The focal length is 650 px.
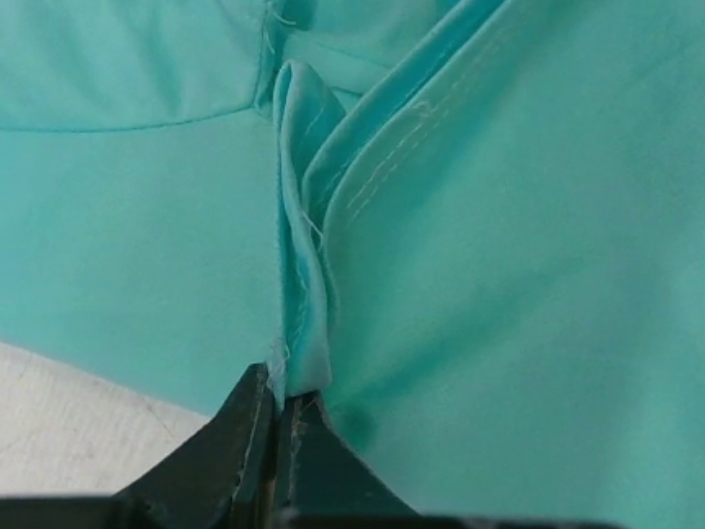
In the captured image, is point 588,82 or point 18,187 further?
point 18,187

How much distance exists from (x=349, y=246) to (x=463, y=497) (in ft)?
0.265

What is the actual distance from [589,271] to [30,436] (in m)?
0.191

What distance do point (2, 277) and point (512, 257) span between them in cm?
17.3

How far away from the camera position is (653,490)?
182 mm

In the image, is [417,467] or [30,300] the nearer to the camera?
[417,467]

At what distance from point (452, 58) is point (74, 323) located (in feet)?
0.486

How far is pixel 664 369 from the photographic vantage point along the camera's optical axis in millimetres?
186

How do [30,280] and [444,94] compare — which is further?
[30,280]

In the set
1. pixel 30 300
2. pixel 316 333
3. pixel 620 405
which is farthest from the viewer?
pixel 30 300

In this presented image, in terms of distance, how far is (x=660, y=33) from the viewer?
19.7 centimetres

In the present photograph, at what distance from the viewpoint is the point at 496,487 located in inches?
7.34

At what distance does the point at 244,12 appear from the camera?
0.212 m

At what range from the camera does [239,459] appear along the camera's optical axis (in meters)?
0.089

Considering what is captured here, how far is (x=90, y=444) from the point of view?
210mm

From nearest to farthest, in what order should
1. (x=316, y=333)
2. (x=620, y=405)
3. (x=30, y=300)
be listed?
(x=316, y=333) → (x=620, y=405) → (x=30, y=300)

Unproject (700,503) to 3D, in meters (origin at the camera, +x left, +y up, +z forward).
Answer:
(-0.097, -0.067, 0.181)

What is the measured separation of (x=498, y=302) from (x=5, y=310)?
0.548ft

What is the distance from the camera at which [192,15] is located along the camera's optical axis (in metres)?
0.217

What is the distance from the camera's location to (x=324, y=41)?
0.210m

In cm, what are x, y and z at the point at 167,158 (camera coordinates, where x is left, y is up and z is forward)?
(6.2, 3.6, 21.6)

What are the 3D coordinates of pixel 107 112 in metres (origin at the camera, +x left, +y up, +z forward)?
(0.084, 0.052, 0.218)

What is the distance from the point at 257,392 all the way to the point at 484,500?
3.75 inches
